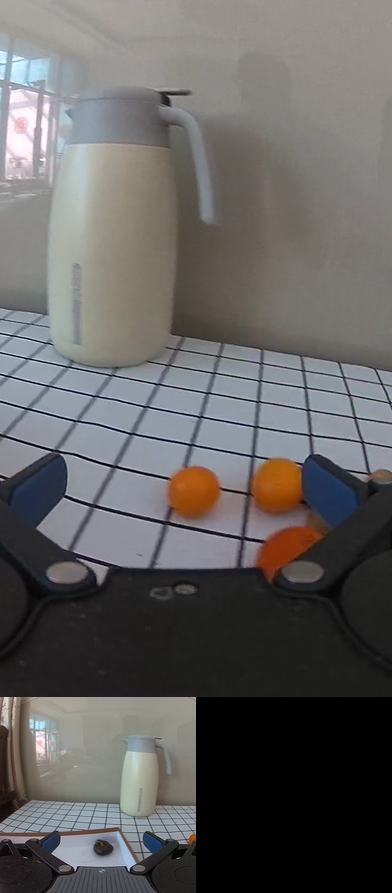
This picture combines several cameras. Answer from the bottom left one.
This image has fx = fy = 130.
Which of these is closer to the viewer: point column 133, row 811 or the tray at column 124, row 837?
The tray at column 124, row 837.
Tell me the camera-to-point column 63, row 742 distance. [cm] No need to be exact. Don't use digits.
Fifty-one centimetres.
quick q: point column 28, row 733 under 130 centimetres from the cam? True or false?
True.
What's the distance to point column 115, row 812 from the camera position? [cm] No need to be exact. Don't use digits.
Forty-five centimetres.
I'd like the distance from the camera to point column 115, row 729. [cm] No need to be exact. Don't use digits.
Forty-six centimetres.
